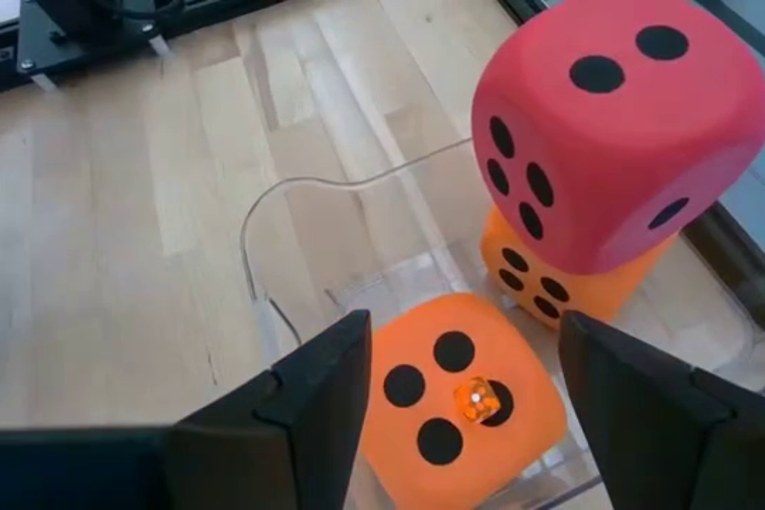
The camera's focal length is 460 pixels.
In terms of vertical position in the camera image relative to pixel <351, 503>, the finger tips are further up.
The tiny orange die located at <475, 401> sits 0.08 m from the gripper's fingertips.
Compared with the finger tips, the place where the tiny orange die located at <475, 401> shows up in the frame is lower.
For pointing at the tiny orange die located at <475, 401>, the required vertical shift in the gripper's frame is down.
